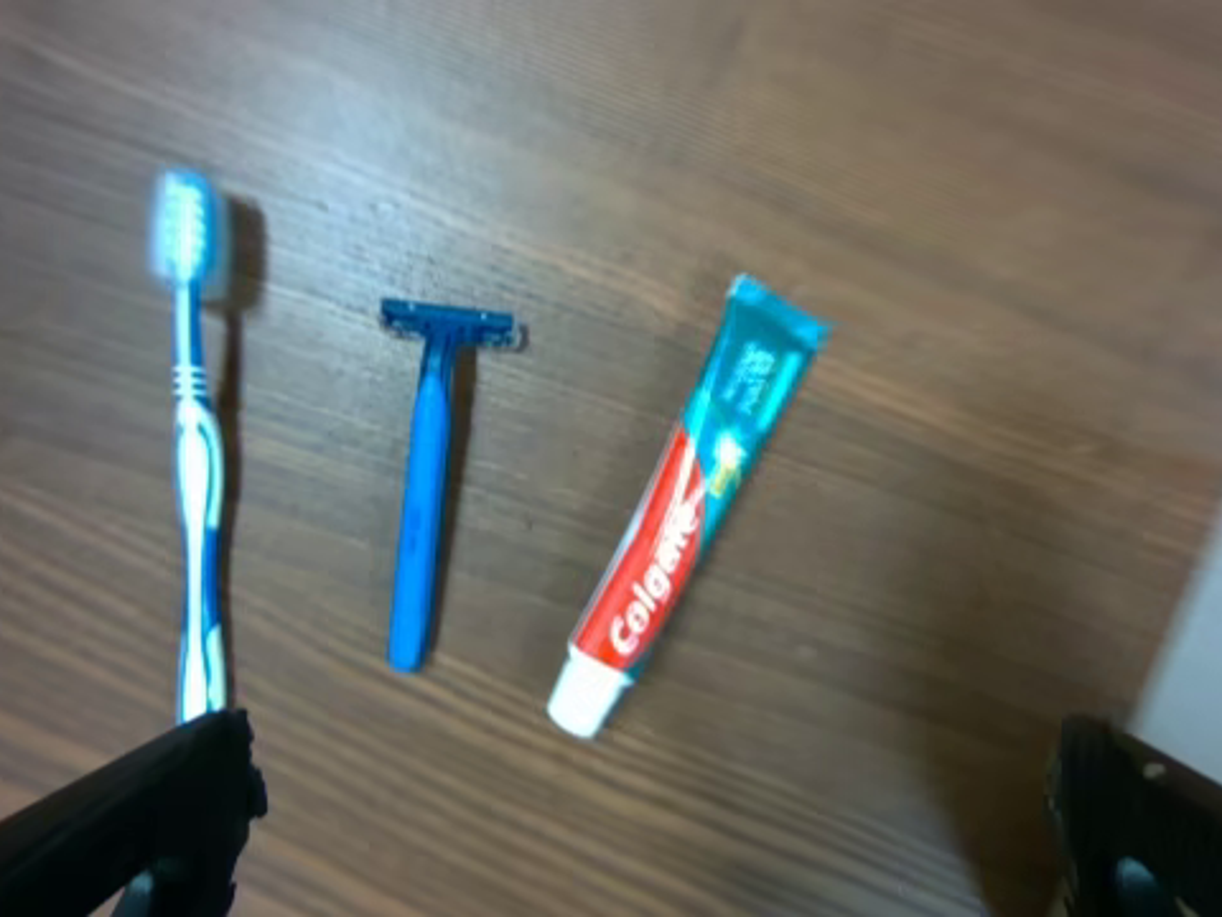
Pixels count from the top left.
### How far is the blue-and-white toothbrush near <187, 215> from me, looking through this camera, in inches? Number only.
9.5

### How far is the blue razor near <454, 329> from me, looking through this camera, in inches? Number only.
9.8

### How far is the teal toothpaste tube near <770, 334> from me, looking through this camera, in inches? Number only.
9.8

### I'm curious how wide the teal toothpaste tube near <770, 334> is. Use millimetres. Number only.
24

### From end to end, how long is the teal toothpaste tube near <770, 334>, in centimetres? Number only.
14.5

